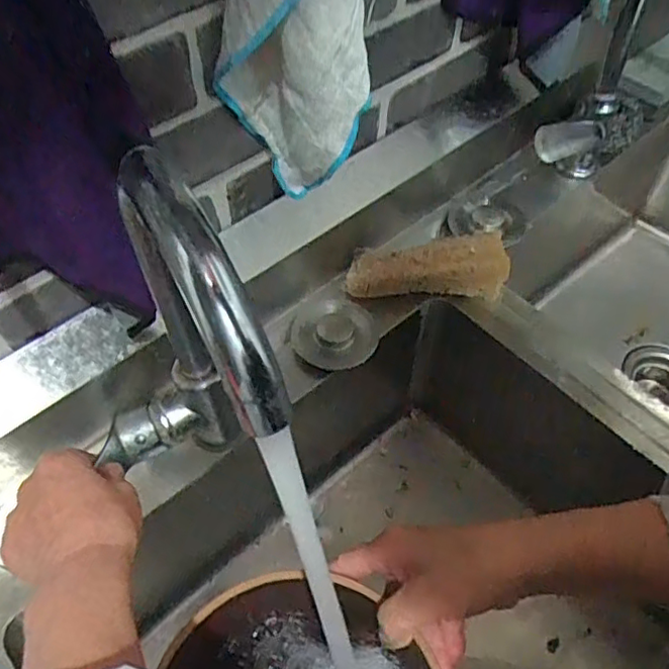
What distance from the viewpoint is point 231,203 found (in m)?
0.55

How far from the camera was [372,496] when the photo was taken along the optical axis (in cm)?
77.0

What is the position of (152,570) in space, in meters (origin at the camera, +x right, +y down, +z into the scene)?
(-0.205, 0.265, 0.706)

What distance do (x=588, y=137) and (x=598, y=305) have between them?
14.87 inches

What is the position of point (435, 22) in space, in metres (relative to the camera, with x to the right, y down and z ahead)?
(0.096, -0.297, 0.599)

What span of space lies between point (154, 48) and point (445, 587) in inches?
15.26

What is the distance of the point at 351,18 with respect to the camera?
0.41m

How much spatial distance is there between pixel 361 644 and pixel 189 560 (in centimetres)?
34.5

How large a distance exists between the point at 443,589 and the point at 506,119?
1.858 feet

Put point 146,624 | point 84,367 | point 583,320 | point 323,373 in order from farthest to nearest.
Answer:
point 583,320 > point 146,624 > point 323,373 > point 84,367

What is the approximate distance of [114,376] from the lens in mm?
534

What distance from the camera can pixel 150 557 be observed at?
701mm

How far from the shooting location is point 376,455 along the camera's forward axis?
812 mm

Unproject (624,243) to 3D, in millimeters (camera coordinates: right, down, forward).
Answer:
(468, -148, 1016)

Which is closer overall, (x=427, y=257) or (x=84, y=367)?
(x=84, y=367)

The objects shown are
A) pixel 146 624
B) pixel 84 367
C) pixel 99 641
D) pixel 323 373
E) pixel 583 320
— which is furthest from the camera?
pixel 583 320

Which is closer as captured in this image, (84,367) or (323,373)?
(84,367)

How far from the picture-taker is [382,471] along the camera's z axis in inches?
31.54

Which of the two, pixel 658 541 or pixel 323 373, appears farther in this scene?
pixel 323 373

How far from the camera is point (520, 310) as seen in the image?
65.7 cm

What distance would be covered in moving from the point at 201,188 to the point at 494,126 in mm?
388

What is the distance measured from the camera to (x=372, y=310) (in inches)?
25.50
